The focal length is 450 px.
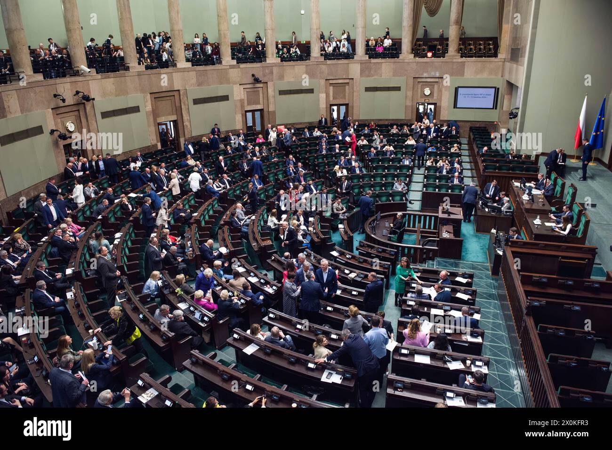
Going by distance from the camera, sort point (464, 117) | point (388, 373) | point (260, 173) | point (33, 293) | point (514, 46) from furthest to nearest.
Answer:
point (464, 117), point (514, 46), point (260, 173), point (33, 293), point (388, 373)

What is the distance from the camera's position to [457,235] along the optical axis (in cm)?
1259

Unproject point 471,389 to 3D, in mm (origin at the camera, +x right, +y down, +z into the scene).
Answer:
(2261, 2248, 6133)

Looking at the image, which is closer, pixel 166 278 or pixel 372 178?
pixel 166 278

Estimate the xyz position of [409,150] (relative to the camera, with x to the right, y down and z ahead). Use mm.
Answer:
(4527, -3234, 19578)

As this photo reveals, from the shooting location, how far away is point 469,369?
6.62m

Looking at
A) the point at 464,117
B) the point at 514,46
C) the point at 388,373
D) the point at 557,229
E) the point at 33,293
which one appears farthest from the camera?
the point at 464,117

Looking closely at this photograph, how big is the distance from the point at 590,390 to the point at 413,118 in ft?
70.4

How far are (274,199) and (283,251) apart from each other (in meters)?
2.88

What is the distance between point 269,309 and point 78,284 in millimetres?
3570

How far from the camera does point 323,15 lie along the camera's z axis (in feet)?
89.6

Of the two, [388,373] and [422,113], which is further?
[422,113]

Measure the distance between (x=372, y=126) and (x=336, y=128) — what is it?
2119mm

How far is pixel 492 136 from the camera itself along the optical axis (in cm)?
2078

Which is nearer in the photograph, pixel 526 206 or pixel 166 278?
pixel 166 278

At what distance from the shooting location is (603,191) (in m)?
13.3

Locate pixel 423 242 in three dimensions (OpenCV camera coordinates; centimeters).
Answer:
(328, 48, 1250)

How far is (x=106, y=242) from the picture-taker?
10016mm

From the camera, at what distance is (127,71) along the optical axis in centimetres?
1841

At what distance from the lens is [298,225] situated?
11.7m

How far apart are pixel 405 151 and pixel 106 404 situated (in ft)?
53.7

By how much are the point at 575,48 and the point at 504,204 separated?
7117 millimetres

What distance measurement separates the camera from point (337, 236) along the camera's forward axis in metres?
13.9
